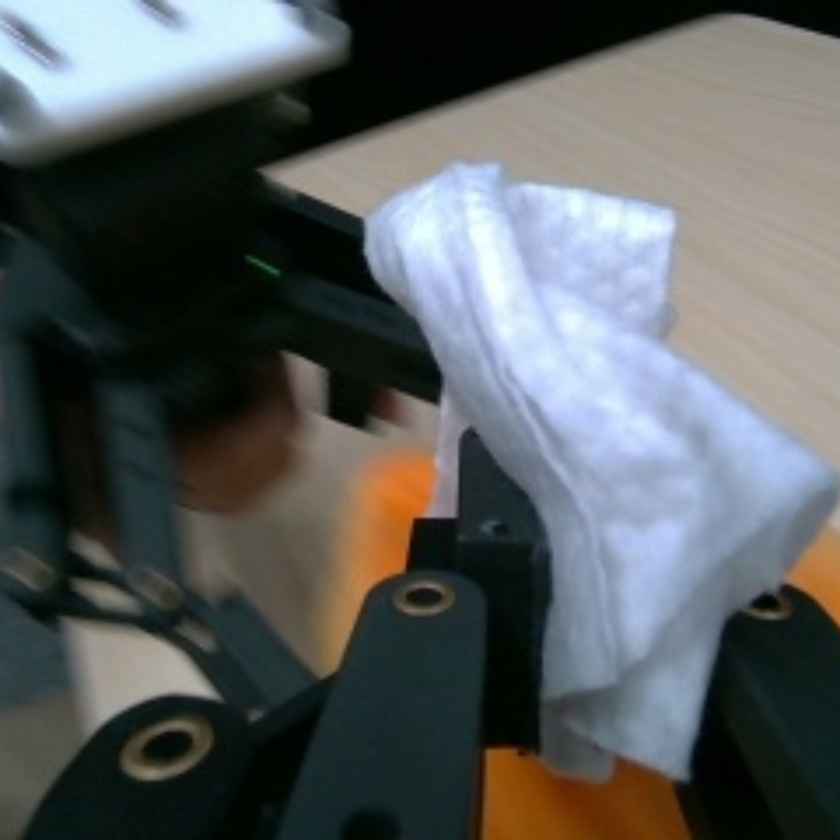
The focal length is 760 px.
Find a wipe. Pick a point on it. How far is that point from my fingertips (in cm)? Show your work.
Where the fingertips would meet: at (531, 464), depth ≈ 11.2 cm
Wipe: at (680, 495), depth ≈ 6.7 cm
Forward = object depth - fingertip depth = 6.7 - 11.2 = -4.5 cm
Right of the fingertips ≈ 1.0 cm
Down from the fingertips ≈ 0.0 cm
Distance = √(forward² + right² + down²) = √((-4.5)² + 1.0² + 0.0²) = 4.6 cm
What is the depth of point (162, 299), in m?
0.166
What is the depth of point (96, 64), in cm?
13.0
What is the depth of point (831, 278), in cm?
35.4
